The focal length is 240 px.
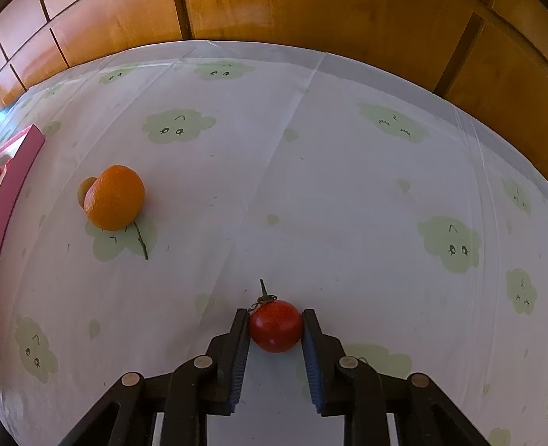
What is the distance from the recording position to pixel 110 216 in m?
0.12

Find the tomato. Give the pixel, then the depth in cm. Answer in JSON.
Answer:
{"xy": [275, 325], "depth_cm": 9.6}

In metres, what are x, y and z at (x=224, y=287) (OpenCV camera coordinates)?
(-0.027, 0.034, 0.123)

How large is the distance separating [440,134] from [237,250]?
0.729 feet

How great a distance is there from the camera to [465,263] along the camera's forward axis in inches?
5.19

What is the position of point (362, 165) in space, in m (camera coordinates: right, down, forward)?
(0.063, -0.042, 0.162)

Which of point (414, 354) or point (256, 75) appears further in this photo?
point (256, 75)

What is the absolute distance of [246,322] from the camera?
0.329 feet

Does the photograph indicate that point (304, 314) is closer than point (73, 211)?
Yes

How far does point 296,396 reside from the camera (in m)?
0.10

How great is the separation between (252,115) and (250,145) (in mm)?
35

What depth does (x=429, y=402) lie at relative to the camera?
0.05 m

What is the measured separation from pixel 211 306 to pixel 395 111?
0.748 ft

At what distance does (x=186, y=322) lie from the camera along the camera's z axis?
4.49 inches

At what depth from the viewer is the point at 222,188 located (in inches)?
5.91

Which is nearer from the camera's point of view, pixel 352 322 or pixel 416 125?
pixel 352 322

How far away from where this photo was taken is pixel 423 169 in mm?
165
